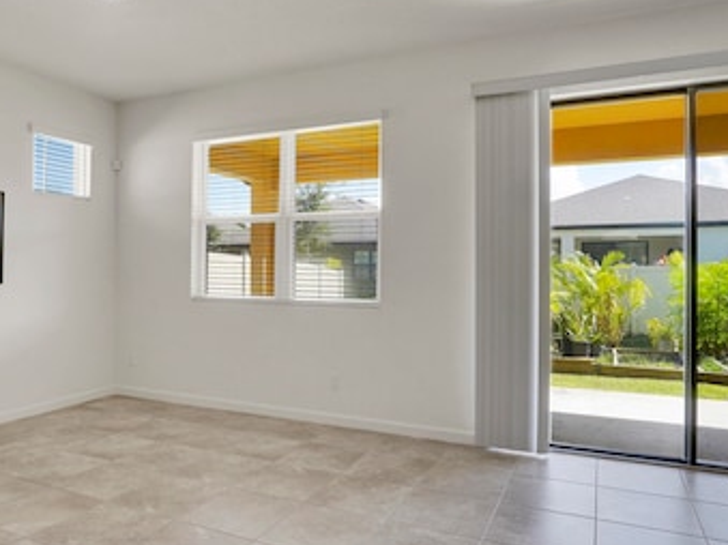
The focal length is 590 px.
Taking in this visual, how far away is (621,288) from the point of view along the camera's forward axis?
4.54 m

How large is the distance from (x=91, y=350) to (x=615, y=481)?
441 cm

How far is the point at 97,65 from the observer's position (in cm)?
458

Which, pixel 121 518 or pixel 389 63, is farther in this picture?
pixel 389 63

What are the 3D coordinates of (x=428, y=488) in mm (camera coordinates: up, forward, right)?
(-1220, 3414, 351)

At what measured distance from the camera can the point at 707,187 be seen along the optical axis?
3926 mm

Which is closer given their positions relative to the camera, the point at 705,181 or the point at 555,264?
the point at 705,181

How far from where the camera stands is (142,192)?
5.46m

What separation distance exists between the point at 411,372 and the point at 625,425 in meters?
1.73

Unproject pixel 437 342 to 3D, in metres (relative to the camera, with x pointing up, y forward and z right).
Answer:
(-0.50, 4.36, 0.51)

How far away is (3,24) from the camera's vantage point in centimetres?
377

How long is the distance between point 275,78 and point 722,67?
124 inches

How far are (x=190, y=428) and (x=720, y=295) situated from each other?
3.82 m

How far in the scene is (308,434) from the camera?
4.42 m

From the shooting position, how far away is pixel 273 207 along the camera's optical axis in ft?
16.5

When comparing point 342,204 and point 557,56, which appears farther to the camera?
point 342,204

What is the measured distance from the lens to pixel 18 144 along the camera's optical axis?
4609 millimetres

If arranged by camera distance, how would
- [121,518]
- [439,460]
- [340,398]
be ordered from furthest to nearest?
[340,398] → [439,460] → [121,518]

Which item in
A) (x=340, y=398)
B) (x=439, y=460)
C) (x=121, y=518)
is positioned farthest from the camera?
(x=340, y=398)

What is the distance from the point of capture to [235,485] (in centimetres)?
335

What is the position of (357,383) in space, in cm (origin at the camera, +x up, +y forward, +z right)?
(-85, 461, -7)

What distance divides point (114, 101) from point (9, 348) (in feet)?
8.22

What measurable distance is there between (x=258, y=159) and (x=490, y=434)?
290 cm
